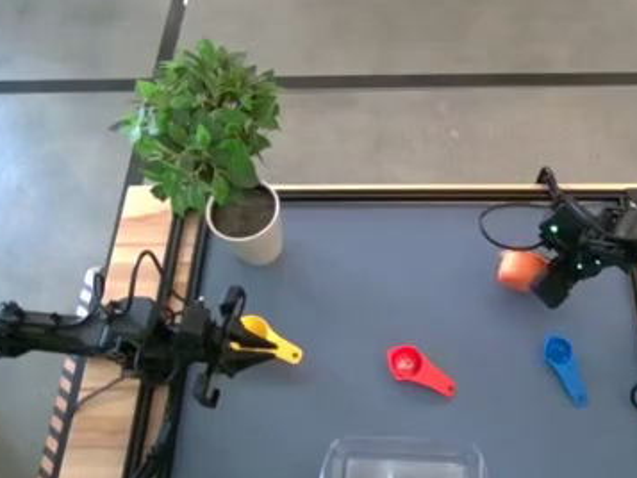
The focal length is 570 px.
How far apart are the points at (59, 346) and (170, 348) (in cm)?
22.8
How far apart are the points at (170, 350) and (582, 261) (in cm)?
64.6
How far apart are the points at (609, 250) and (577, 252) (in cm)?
10.6
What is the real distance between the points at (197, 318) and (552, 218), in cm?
53.6
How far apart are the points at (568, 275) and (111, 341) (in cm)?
73.5
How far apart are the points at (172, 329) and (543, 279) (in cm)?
58.9
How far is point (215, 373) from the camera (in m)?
0.83
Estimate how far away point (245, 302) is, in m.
0.92
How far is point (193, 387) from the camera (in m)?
0.79
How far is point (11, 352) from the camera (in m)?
0.94
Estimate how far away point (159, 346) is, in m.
0.84
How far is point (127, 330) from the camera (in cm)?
77.2
